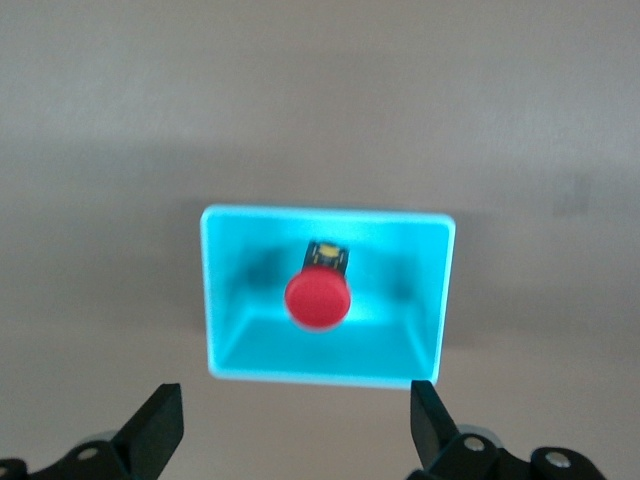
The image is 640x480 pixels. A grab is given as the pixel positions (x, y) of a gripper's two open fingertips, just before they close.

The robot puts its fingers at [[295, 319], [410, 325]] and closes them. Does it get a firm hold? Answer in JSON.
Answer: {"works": false, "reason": "slips"}

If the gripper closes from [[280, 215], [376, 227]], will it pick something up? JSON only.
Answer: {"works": false, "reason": "misses"}

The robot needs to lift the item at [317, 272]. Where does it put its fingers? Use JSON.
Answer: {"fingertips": [[273, 275], [365, 289]]}

